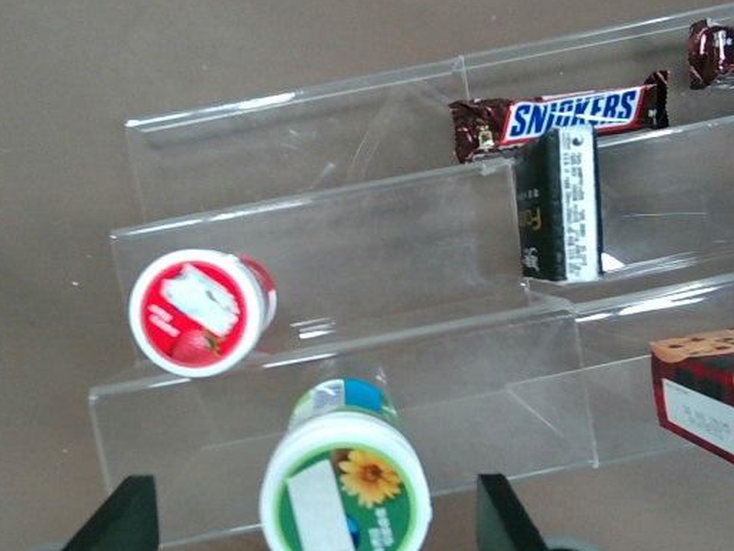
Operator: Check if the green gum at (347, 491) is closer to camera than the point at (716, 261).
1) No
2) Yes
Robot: 2)
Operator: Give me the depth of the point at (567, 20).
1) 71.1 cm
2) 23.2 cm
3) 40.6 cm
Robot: 3)
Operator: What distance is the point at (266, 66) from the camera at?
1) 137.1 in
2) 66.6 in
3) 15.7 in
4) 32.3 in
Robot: 3)
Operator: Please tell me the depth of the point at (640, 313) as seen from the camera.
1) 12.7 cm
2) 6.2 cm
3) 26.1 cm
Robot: 3)
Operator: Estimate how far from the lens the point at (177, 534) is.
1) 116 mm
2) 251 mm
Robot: 2)
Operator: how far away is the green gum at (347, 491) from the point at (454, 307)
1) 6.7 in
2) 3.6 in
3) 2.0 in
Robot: 1)
